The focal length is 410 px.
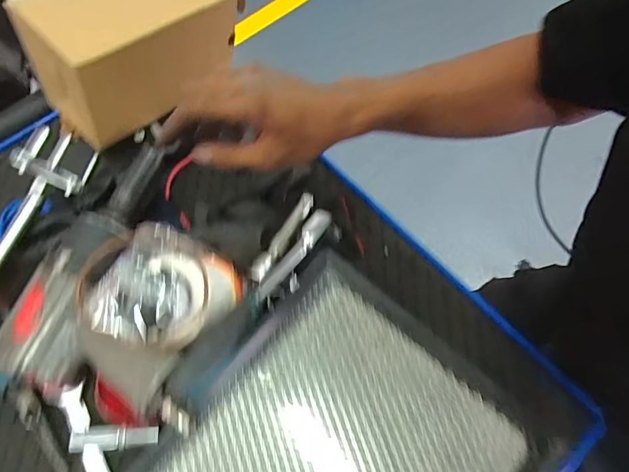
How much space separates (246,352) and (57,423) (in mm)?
213

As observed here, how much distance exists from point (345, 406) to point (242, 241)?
182mm

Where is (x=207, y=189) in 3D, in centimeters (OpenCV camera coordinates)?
(-12.9, -5.6, 48.0)

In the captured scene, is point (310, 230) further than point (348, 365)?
Yes

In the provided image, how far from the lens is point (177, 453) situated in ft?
1.007

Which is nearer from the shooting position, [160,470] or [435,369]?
[160,470]

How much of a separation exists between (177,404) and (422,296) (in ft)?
0.919

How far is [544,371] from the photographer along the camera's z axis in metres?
0.431

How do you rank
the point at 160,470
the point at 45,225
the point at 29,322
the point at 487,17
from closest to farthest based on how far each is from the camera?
1. the point at 160,470
2. the point at 29,322
3. the point at 45,225
4. the point at 487,17

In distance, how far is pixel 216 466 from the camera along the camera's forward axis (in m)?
0.305

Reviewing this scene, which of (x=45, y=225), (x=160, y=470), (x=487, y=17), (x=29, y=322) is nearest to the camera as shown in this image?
(x=160, y=470)

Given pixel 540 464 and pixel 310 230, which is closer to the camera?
pixel 540 464

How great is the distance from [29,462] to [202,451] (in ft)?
0.658

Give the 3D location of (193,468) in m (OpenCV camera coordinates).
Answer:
(-0.092, 0.176, 0.303)

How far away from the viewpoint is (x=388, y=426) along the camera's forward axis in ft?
1.063

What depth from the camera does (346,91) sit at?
363mm

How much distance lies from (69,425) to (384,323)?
31.4 centimetres

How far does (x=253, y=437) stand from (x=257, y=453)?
0.012 metres

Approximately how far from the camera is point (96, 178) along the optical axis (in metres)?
0.449

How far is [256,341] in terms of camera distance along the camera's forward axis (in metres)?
0.334

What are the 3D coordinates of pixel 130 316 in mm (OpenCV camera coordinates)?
(-143, 62, 305)

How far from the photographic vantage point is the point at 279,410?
0.320 meters

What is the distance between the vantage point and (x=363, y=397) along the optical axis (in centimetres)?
32.9
